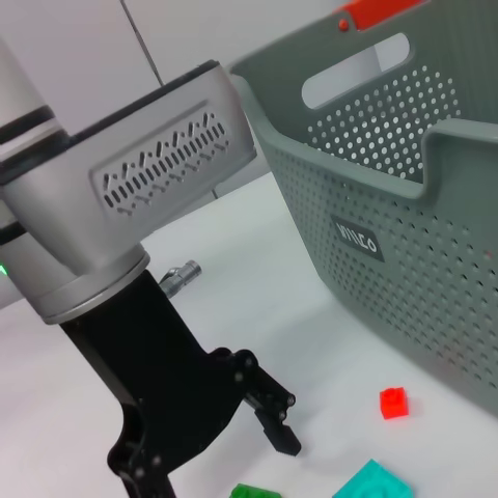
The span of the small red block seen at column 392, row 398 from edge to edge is 16mm.
